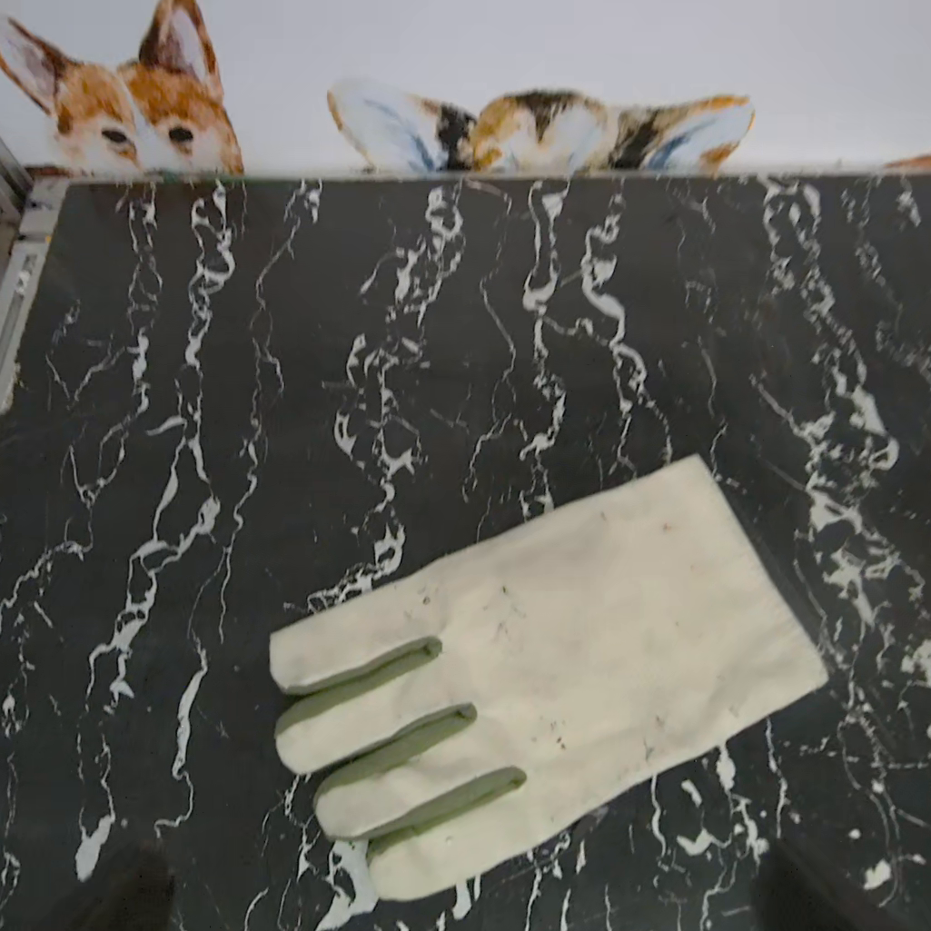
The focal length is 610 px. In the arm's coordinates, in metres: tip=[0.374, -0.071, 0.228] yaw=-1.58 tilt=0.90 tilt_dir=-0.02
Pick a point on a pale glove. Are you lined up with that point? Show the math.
Pale glove: pixel (559, 657)
Spot straight below the gripper: (463, 845)
Error right in the picture ≈ 0.047 m
Error up in the picture ≈ 0.078 m
Picture right, in the arm's axes = (cos(yaw), sin(yaw)) = (cos(-1.58), sin(-1.58)) = (-0.009, -1.000)
Picture up, in the arm's axes = (-sin(yaw), cos(yaw)) = (1.000, -0.009)
Move = error right × picture right + error up × picture up = 0.047 × (-0.009, -1.000) + 0.078 × (1.000, -0.009) = (0.078, -0.048) m
Target = tip + move = (0.374, -0.071) + (0.078, -0.048) = (0.452, -0.119) m
Distance to move = √(0.078² + (-0.048)²) = 0.092 m
Lined up (within 0.02 m)? 0.092 ≥ 0.02, so no
